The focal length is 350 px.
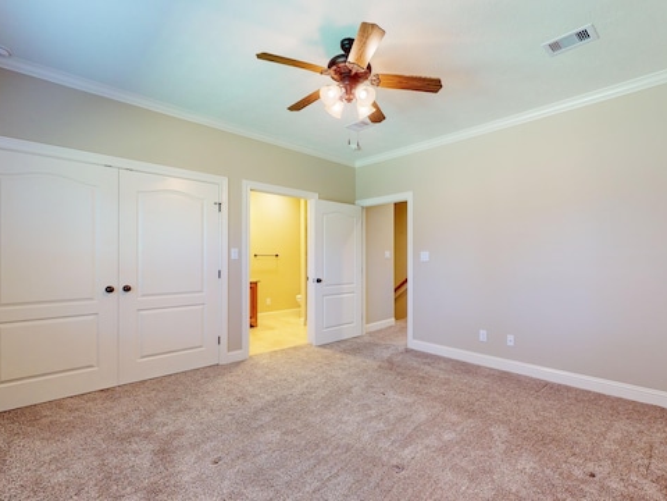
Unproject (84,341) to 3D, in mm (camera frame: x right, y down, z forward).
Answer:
(-2131, 788, 3266)

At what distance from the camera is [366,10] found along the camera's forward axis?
2.08 m

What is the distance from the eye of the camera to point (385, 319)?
234 inches

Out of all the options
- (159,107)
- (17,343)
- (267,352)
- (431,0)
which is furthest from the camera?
(267,352)

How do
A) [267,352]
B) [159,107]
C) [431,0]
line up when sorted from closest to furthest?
[431,0]
[159,107]
[267,352]

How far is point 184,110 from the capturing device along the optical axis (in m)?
3.72

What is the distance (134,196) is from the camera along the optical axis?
3506 millimetres

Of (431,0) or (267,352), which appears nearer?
(431,0)

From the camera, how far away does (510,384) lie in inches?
126

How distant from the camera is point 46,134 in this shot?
3.09m

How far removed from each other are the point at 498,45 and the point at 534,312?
246 centimetres

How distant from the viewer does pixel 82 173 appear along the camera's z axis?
3234mm

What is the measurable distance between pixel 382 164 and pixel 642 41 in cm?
310

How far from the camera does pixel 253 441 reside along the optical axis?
239 centimetres

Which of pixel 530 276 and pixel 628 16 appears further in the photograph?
pixel 530 276

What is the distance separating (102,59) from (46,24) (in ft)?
1.27

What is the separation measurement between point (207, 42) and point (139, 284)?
2251 mm

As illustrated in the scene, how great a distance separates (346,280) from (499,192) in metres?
2.41

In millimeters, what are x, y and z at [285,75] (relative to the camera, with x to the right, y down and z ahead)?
(-367, -1400, 2891)

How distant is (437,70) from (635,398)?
314 cm

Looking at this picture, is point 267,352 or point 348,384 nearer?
point 348,384

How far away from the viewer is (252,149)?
14.1 feet

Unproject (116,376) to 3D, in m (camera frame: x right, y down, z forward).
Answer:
(-1.96, 1.15, 3.42)
